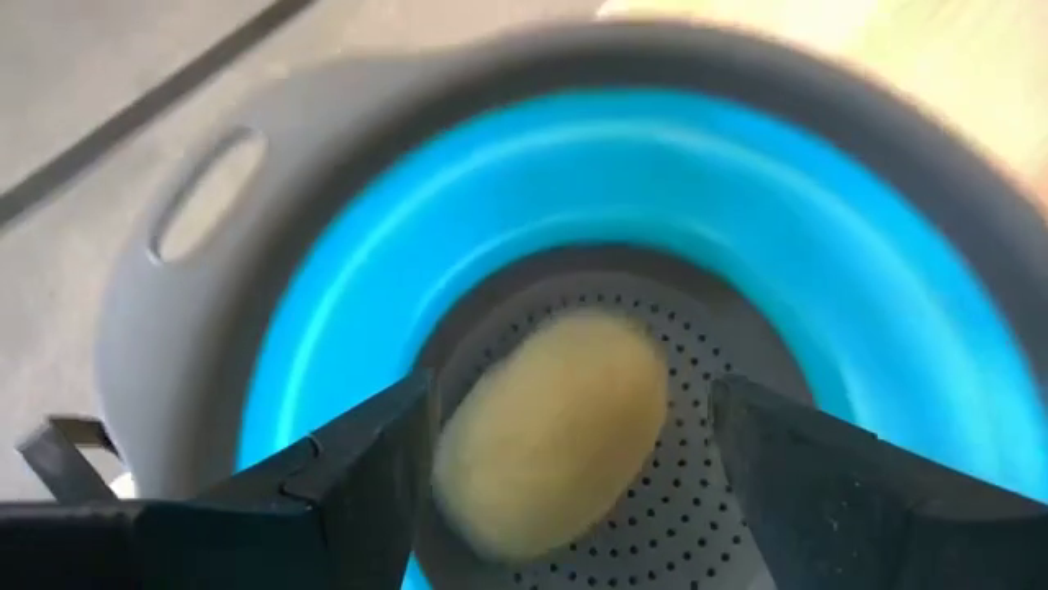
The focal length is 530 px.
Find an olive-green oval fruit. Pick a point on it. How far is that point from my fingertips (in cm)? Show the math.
Where the fingertips would meet: at (577, 392), depth ≈ 11.0 cm
Olive-green oval fruit: at (549, 428), depth ≈ 17.1 cm
Forward = object depth − fingertip depth = 17.1 − 11.0 = 6.1 cm
Right of the fingertips ≈ -0.3 cm
Down from the fingertips ≈ 2.2 cm
Distance = √(forward² + right² + down²) = √(6.1² + (-0.3)² + 2.2²) = 6.5 cm
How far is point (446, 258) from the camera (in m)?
0.160
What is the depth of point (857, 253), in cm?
14.4
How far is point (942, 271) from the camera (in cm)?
13.1
